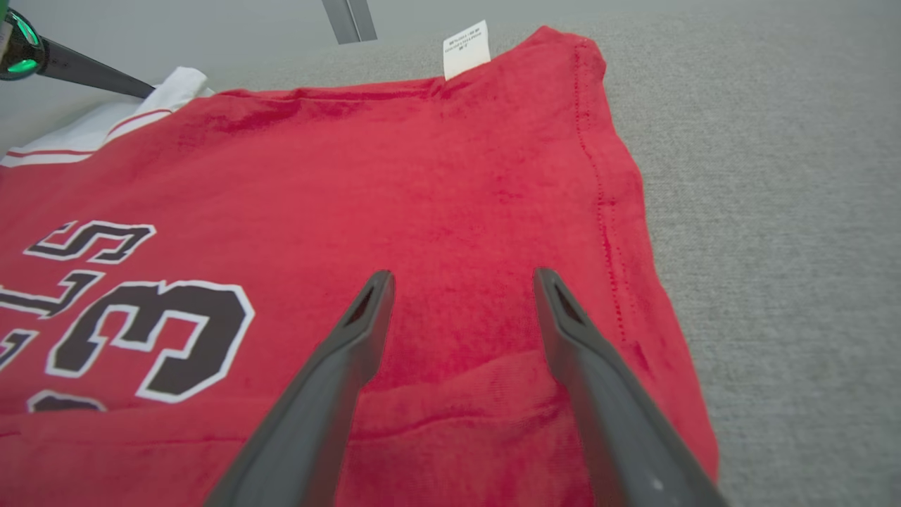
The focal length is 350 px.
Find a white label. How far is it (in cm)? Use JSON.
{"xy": [467, 53], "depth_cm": 18.4}
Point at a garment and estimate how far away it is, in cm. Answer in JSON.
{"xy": [458, 182], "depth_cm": 15.3}
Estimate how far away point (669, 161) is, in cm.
15.0
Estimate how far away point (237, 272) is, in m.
0.139
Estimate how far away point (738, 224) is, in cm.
12.6
